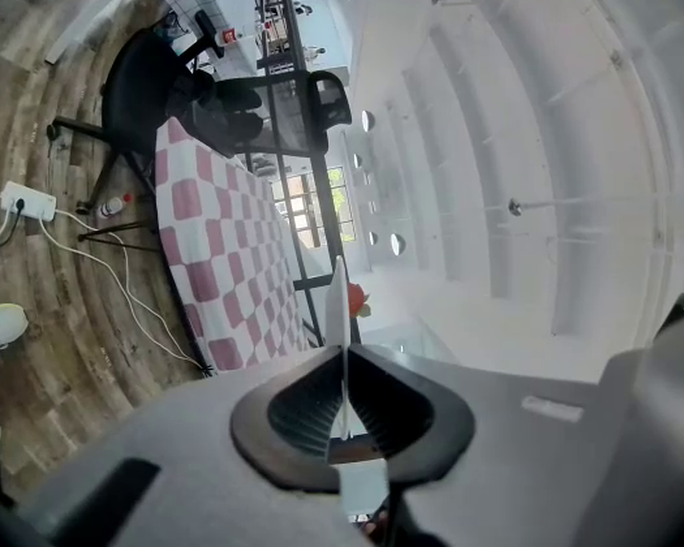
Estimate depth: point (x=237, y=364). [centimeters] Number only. 44.0
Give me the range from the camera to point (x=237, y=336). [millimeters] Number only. 456
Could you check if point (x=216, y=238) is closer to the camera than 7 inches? no
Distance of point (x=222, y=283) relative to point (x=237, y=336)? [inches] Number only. 5.6
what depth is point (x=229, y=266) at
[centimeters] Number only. 47.6
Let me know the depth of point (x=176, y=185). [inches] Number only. 13.0
